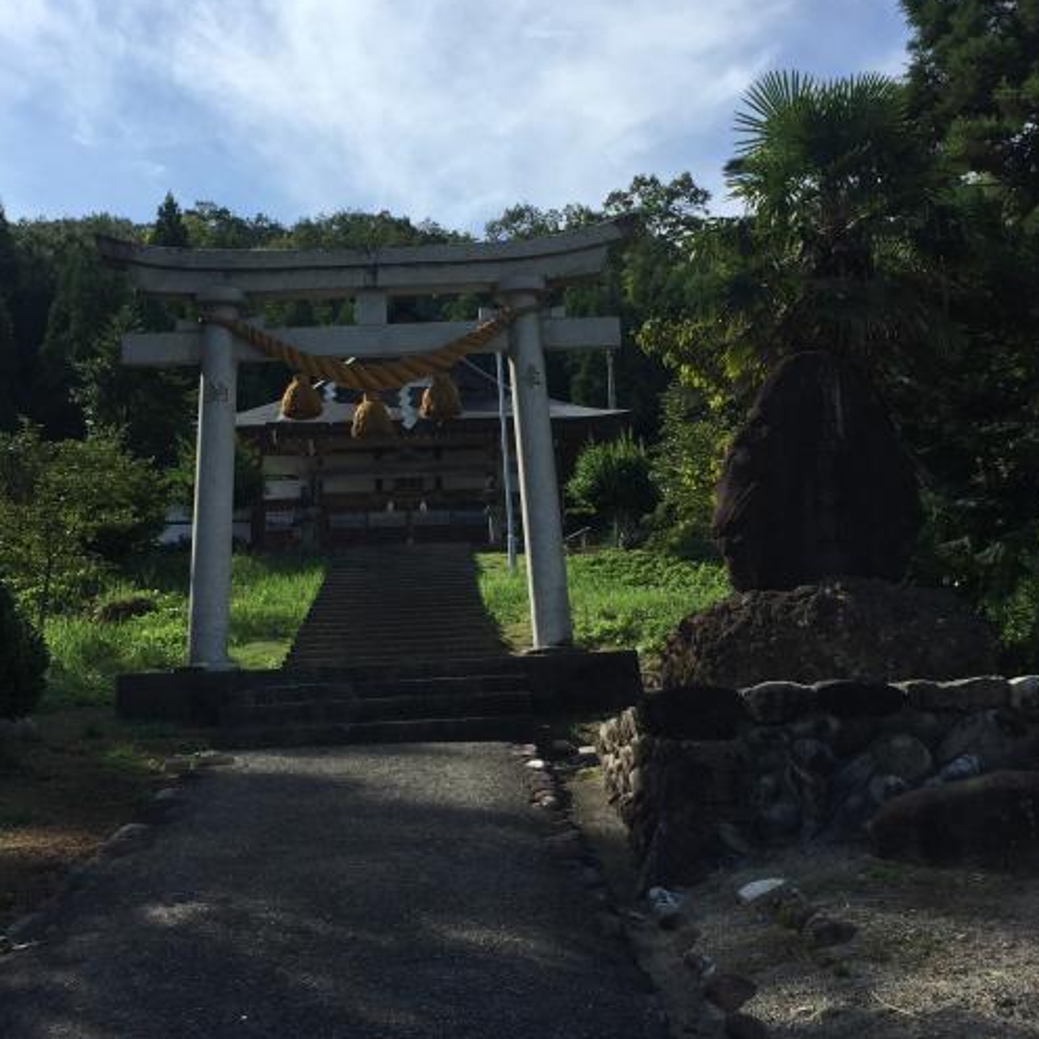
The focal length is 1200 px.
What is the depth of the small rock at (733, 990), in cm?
456.2
